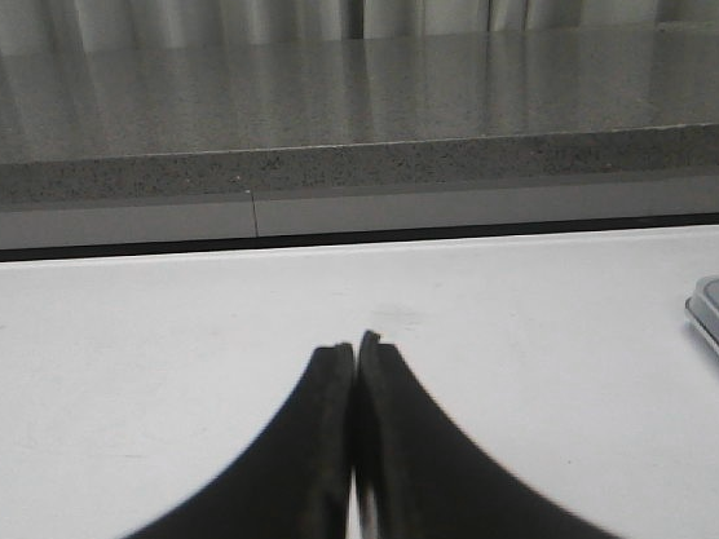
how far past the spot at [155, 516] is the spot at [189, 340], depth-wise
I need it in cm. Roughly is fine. 14 centimeters
